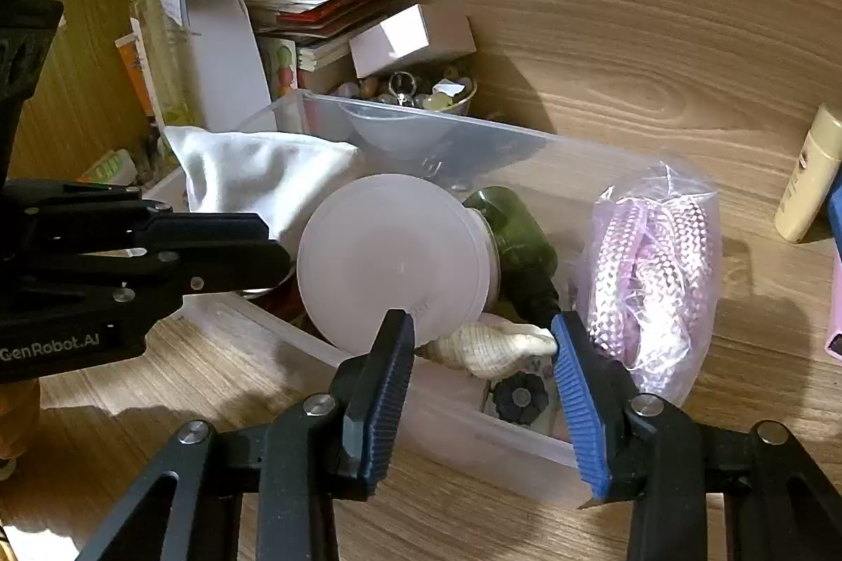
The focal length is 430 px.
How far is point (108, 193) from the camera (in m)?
0.134
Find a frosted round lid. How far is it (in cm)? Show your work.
Pixel: (391, 241)
Edge pixels: (297, 275), (492, 245)
Size in the image = sqrt((492 - 297)^2 + (275 - 245)^2) = 197 px
Physical size ≈ 6.8 cm
Depth = focal length * physical size / size in the image = 430 * 6.8 / 197 = 14.8 cm
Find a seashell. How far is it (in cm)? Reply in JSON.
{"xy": [487, 351], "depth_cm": 11.1}
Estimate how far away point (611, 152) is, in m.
0.213
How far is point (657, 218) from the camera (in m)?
0.113
